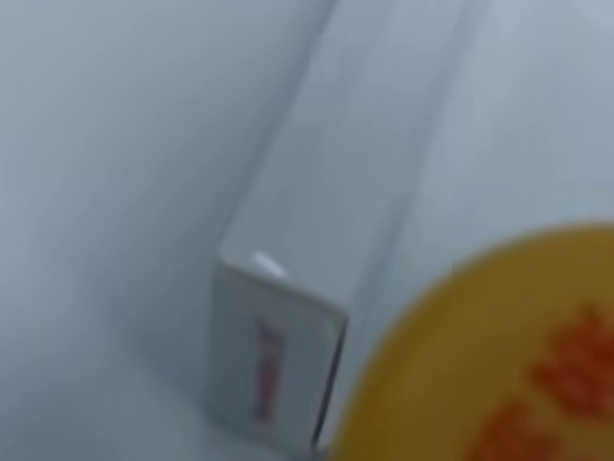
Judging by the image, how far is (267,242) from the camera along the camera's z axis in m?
0.230

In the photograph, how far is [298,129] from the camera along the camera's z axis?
9.57 inches

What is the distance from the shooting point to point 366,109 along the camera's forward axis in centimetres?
24.7

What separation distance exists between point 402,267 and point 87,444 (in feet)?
0.291

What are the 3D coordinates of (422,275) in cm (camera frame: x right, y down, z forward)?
(2.8, 1.1, 32.9)

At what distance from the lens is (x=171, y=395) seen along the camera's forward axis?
303mm

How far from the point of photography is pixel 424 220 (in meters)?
0.337

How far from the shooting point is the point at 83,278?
1.040 feet

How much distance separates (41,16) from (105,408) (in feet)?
0.378

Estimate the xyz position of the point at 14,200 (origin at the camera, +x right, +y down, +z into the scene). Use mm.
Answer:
(-71, -7, 327)

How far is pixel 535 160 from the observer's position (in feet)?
1.147

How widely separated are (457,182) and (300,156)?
111 mm

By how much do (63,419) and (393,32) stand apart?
0.377 ft

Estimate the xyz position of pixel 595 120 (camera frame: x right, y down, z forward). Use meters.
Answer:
(0.077, -0.029, 0.358)

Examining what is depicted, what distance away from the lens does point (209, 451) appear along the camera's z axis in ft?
0.973

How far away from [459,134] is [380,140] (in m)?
0.110

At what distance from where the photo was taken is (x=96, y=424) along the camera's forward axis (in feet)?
0.978
